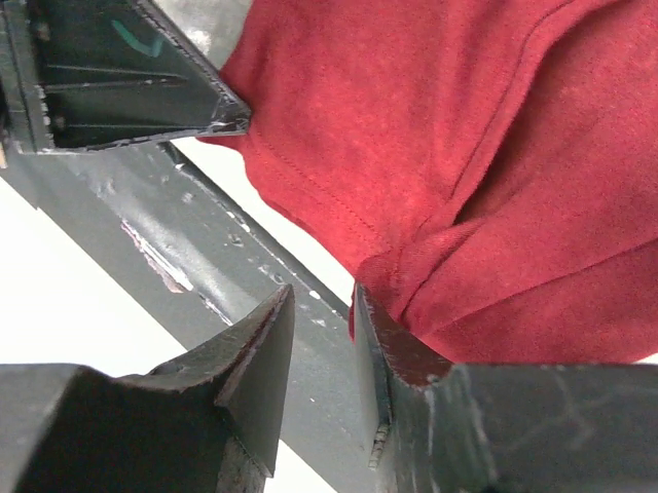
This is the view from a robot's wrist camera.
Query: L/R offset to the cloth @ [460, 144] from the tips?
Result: 4.9 centimeters to the right
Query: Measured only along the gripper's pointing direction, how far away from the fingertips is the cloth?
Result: roughly 3.8 centimeters
